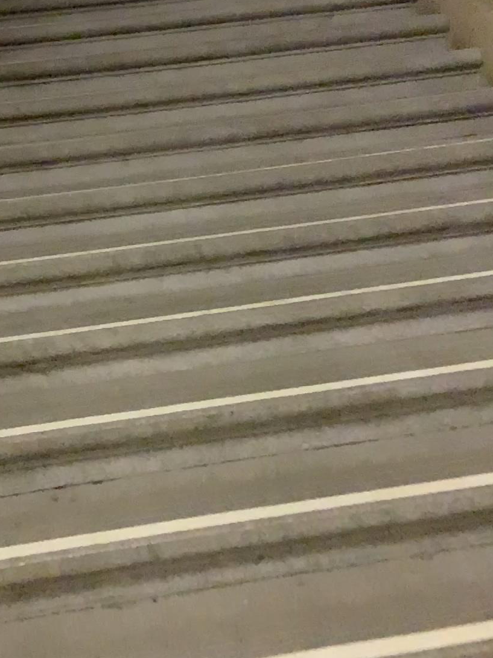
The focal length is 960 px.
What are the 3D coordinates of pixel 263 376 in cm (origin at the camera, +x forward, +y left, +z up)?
(251, -4, -12)

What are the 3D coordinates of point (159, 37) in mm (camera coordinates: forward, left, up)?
(4143, 376, 1262)

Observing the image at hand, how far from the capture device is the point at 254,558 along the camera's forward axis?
6.82 feet

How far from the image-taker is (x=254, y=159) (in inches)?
134

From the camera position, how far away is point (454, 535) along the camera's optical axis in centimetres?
215

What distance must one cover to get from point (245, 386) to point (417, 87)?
1701 mm

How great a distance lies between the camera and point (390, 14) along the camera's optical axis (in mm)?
4176

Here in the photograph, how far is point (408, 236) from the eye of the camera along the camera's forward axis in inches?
118

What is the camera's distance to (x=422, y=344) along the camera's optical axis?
8.47ft

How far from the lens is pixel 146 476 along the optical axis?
2.25 meters

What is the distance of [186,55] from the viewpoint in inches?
158

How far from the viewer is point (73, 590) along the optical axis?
2.01 meters

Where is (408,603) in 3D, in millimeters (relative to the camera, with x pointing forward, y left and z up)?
(1993, -328, -557)
